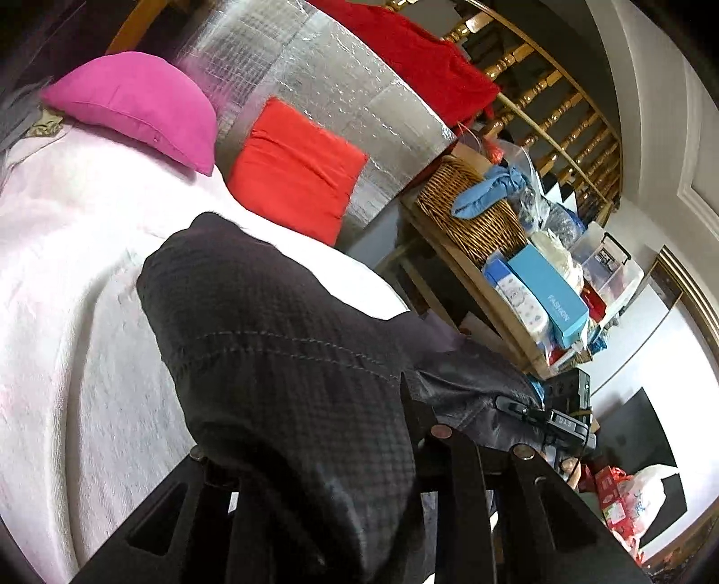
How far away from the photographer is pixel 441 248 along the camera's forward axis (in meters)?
0.89

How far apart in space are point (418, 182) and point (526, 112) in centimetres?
85.2

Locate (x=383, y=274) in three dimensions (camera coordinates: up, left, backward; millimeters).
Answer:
(165, -120, -1311)

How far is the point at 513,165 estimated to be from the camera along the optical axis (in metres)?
0.69

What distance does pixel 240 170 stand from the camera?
1.984 feet

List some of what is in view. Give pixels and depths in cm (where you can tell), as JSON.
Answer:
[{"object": "pink cushion", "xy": [134, 103]}, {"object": "large dark checked garment", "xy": [278, 351]}, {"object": "silver padded panel", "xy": [341, 85], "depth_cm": 66.7}, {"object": "wicker basket", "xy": [487, 236], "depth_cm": 78.1}, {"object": "red cushion", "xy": [297, 171], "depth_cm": 71.4}, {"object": "white bedspread", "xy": [80, 314]}]

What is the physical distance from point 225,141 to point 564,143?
73.02 inches

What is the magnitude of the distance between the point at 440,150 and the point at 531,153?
85.7 cm

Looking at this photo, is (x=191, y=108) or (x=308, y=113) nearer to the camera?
(x=191, y=108)

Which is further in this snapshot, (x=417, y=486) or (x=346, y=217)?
(x=346, y=217)

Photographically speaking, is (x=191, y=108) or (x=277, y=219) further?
(x=277, y=219)

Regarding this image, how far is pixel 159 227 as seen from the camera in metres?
0.35

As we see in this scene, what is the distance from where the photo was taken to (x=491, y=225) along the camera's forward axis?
2.495 ft

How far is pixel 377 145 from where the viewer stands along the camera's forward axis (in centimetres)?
86.4

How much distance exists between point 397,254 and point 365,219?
26.8cm

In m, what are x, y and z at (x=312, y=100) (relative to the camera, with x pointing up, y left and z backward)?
(0.663, 0.144, -0.687)

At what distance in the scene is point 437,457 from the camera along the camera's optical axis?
0.07 meters

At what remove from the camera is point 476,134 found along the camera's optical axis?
29.40 inches
